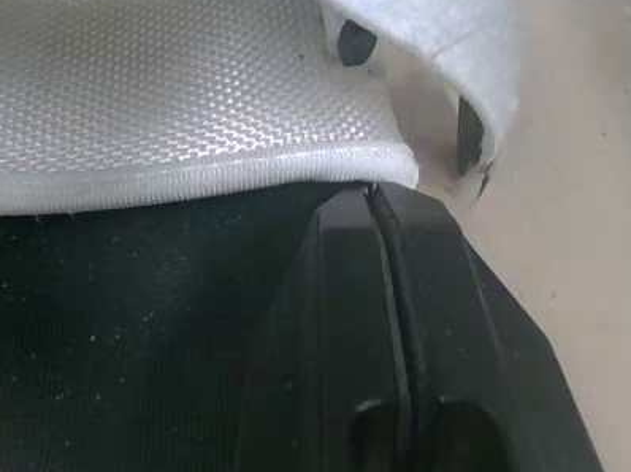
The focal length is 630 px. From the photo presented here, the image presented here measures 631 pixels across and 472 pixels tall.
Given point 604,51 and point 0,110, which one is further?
point 604,51

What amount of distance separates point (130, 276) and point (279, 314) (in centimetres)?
3.9

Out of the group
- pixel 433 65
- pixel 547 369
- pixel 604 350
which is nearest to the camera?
pixel 547 369

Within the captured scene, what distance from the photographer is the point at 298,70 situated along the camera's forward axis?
0.103 m

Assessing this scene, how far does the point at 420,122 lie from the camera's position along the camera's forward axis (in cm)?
12.5

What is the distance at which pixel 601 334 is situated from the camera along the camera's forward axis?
108mm

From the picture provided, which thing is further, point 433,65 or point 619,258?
point 619,258

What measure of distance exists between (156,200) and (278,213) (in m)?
0.019

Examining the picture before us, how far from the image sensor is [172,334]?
0.303 feet

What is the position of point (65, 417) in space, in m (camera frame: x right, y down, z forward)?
(-0.034, 0.025, 0.087)

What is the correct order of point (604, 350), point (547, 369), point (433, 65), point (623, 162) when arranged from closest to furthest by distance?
point (547, 369) < point (433, 65) < point (604, 350) < point (623, 162)

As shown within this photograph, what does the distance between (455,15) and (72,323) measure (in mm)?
70

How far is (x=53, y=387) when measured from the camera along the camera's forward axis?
0.089 m

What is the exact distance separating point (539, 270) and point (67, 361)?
0.080 m

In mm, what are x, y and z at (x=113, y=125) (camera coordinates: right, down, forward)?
(-32, -17, 97)

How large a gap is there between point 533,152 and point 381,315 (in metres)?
0.079

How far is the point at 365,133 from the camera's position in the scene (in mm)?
102

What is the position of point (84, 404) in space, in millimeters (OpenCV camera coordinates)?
(-32, 23, 87)

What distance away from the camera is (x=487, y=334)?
2.39 inches

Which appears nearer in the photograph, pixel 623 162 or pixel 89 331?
pixel 89 331

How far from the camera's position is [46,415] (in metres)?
0.087

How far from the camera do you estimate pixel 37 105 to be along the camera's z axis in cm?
9.8

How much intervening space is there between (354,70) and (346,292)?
5.4 centimetres
